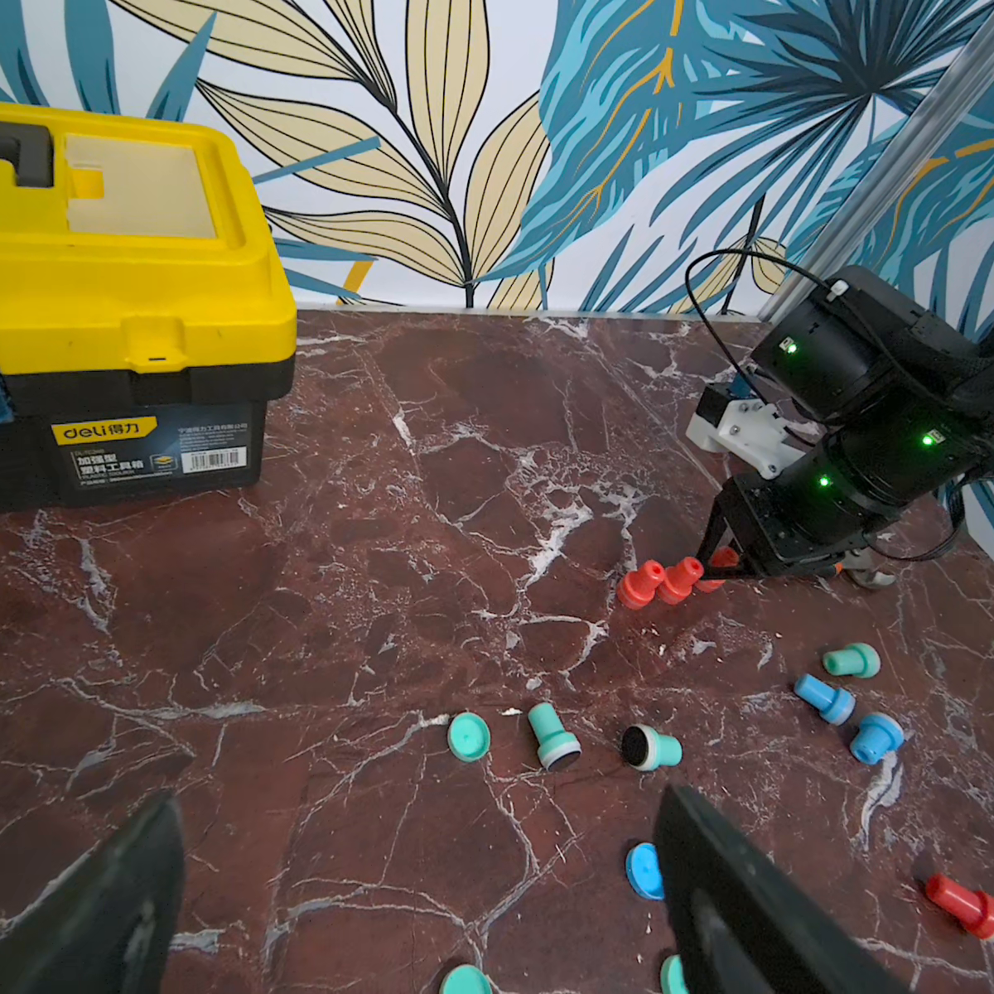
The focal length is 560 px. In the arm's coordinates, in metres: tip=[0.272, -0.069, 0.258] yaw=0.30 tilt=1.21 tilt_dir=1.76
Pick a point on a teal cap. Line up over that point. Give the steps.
Teal cap: pixel (469, 730)
Going straight down, the gripper lands at: (283, 945)
Error right in the picture ~ 0.099 m
Error up in the picture ~ 0.104 m
Picture right, in the arm's axes = (cos(yaw), sin(yaw)) = (cos(0.30), sin(0.30)) = (0.955, 0.296)
Picture up, in the arm's axes = (-sin(yaw), cos(yaw)) = (-0.296, 0.955)
Move = error right * picture right + error up * picture up = 0.099 * (0.955, 0.296) + 0.104 * (-0.296, 0.955) = (0.064, 0.129) m
Target = tip + move = (0.272, -0.069) + (0.064, 0.129) = (0.336, 0.060) m
Length of the move = sqrt(0.064**2 + 0.129**2) = 0.144 m
Already lined up (within 0.02 m)? 0.144 >= 0.02, so no
